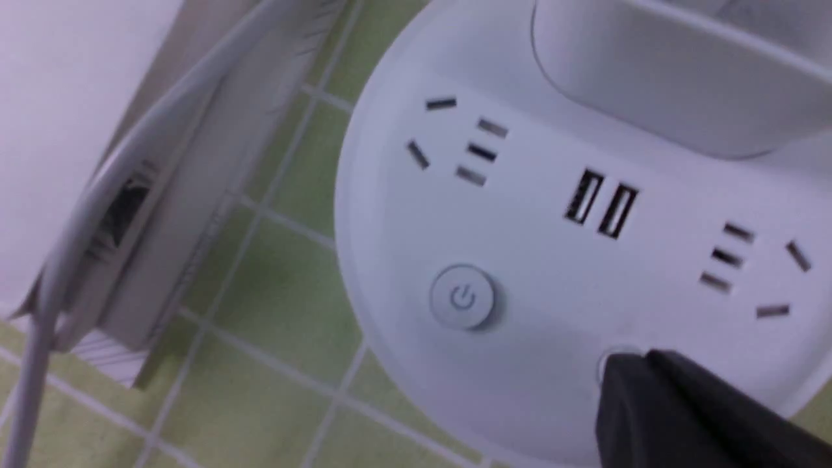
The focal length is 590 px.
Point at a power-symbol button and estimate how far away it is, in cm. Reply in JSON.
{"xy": [463, 298], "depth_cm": 15.3}
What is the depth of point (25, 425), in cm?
16.7
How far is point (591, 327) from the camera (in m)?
0.152
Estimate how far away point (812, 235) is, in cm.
14.8
